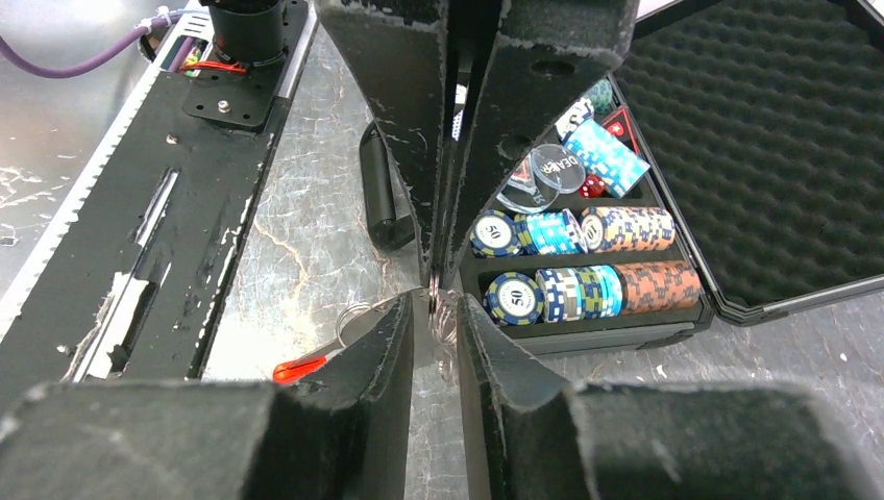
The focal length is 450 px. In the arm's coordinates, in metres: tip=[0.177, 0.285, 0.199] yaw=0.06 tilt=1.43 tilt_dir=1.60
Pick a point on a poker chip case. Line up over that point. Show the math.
Poker chip case: at (746, 80)
Spot straight below the gripper: (435, 302)
Gap right in the image ≈ 0.316 m
Gap up in the image ≈ 0.294 m
Image right, in the arm's axes = (cos(yaw), sin(yaw)) = (cos(0.06), sin(0.06)) = (0.998, 0.060)
Image up, in the arm's axes = (-sin(yaw), cos(yaw)) = (-0.060, 0.998)
Move = gap right × image right + gap up × image up = 0.316 × (0.998, 0.060) + 0.294 × (-0.060, 0.998) = (0.298, 0.312) m
Target = tip + move = (0.177, 0.285) + (0.298, 0.312) = (0.475, 0.597) m
Distance to move = √(0.298² + 0.312²) = 0.431 m
Lined up before moving (within 0.02 m)? 0.431 ≥ 0.02, so no
